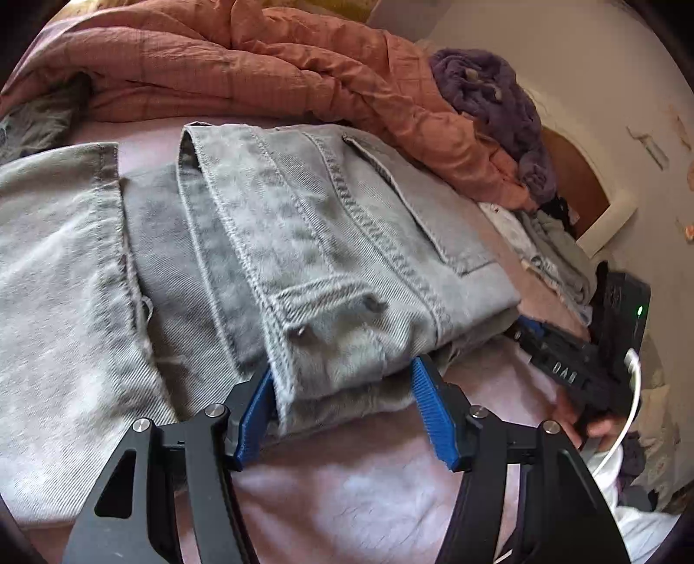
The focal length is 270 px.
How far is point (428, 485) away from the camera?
119 mm

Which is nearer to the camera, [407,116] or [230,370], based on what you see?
[230,370]

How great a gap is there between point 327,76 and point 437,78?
1.297ft

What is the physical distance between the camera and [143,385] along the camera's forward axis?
7.3 cm

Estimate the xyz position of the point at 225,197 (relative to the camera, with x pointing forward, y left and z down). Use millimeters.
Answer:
(114, 58, -44)

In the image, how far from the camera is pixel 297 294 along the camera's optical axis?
9.6 centimetres

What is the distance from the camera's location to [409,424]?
0.144 m

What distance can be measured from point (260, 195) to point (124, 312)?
0.085 metres

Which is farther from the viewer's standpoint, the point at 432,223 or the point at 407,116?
the point at 407,116

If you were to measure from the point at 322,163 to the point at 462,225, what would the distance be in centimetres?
12.7

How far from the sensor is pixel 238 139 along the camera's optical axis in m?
0.140

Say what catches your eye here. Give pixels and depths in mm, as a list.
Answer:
- pink bed sheet [347, 490]: 105 mm
- folded grey pants [303, 242]: 115 mm

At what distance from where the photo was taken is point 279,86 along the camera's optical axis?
0.284 m

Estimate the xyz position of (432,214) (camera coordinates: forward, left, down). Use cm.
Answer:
(19.2, -6.7, -5.8)

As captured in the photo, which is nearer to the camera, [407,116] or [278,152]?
[278,152]

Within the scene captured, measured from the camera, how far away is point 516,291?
177 mm

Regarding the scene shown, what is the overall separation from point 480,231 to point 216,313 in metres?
0.422

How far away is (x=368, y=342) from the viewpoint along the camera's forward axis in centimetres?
10.4
